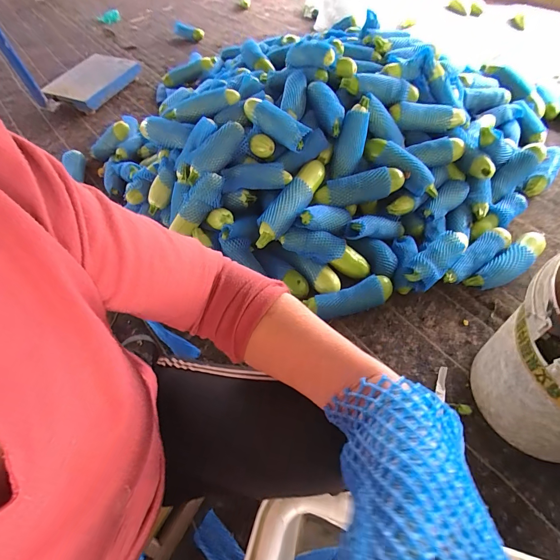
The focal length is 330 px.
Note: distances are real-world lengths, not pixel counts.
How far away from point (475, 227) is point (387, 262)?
0.948 feet

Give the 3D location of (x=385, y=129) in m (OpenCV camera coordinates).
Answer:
(0.295, -0.424, 0.915)

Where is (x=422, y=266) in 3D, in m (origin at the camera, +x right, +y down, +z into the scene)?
(0.350, -0.034, 0.800)

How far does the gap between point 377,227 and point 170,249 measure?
69.4 cm

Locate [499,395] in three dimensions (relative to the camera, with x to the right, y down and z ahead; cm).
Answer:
(41.0, 21.6, 60.8)

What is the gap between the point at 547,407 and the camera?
19.86 inches

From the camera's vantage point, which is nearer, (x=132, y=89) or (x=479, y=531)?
(x=479, y=531)

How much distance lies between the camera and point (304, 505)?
336mm

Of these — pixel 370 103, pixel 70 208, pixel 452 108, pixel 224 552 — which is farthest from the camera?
pixel 452 108

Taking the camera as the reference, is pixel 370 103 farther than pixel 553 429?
Yes

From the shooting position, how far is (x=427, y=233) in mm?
885

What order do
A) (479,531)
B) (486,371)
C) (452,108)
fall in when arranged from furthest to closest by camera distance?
(452,108) > (486,371) > (479,531)

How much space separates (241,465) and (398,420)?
188mm

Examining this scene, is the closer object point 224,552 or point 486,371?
point 224,552

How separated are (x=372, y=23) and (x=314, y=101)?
0.460m

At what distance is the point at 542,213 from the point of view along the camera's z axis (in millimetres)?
963

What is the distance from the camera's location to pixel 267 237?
79.1 cm

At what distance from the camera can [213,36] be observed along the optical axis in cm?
173.4

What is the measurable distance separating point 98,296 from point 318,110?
0.838 m

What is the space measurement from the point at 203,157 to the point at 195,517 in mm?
824

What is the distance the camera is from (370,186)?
86.1 cm

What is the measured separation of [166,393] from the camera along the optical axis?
0.429 m

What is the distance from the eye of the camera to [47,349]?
0.632ft
